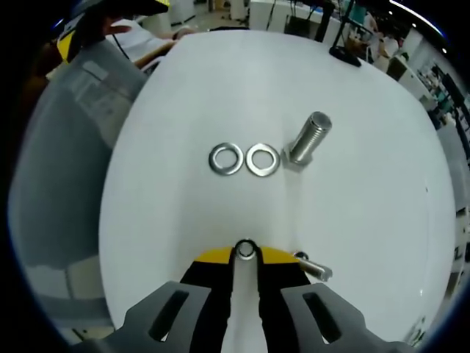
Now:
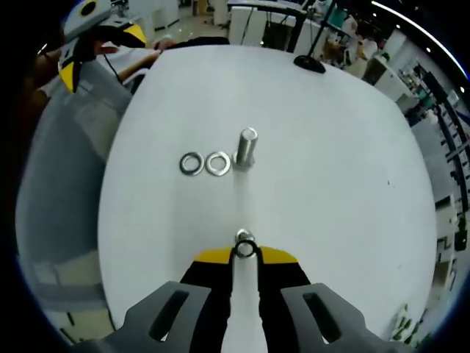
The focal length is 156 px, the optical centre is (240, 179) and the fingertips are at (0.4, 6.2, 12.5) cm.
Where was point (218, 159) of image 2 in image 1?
[261, 154]
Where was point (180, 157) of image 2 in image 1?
[209, 149]
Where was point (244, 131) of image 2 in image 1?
[312, 113]
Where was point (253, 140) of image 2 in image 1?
[325, 127]
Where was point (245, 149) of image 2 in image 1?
[309, 140]
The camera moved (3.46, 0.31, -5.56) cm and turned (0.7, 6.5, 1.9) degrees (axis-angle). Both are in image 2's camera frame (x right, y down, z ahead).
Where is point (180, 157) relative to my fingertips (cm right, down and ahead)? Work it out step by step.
Same point in image 1: (209, 149)
Lens distortion: small
Without the rotation = (209, 149) rotated by (-0.7, -6.5, -1.9) degrees = (189, 151)
Shift in x = 189 - 180 = 9 px, too small to triangulate
Depth ≈ 21.3 cm
Right of the camera ≈ -8.8 cm
Down from the camera ≈ -3.3 cm
Offset = (right, down, depth) - fingertips = (-8.8, -3.3, 21.3) - (0.4, 6.2, 12.5) = (-9.2, -9.5, 8.8) cm
Is that point where the fingertips would close? no
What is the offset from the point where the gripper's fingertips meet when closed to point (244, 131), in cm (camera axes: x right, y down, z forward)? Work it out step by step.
Same point in image 1: (312, 113)
Lens distortion: too large to triangulate
Depth ≈ 16.0 cm
Right of the camera ≈ 0.4 cm
Down from the camera ≈ -5.2 cm
Offset = (right, down, depth) - fingertips = (0.4, -5.2, 16.0) - (0.4, 6.2, 12.5) = (0.0, -11.4, 3.5) cm
Is that point where the fingertips would close? no
